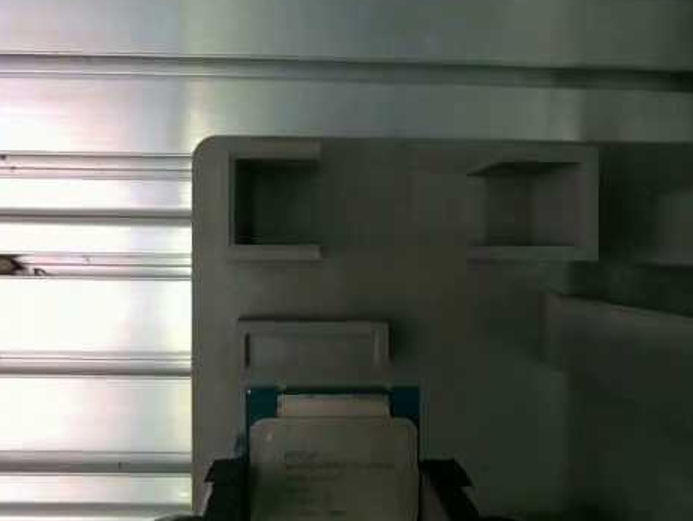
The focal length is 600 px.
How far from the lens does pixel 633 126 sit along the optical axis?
0.250 meters

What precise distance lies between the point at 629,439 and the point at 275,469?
0.560 feet

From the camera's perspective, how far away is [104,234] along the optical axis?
9.06 inches

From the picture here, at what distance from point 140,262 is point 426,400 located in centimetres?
12.7

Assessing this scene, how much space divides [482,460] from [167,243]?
15.3cm

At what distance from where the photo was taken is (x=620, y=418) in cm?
24.9

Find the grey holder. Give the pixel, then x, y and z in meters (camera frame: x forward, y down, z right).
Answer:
[417,262], at (0.236, 0.001, 0.028)

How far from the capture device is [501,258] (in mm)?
221

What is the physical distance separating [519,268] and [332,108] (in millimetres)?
98

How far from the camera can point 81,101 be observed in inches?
8.90

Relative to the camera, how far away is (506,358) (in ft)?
0.796

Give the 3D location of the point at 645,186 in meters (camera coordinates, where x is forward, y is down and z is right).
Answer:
(0.247, -0.030, 0.120)

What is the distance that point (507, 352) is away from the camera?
242 mm

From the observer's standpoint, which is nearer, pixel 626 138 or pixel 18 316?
pixel 18 316

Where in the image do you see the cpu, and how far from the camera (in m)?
[333,494], 0.144 m

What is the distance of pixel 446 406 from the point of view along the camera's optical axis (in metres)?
0.240

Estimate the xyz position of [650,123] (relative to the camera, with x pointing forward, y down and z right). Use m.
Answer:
(0.251, -0.056, 0.124)

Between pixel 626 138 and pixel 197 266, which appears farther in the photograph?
pixel 626 138
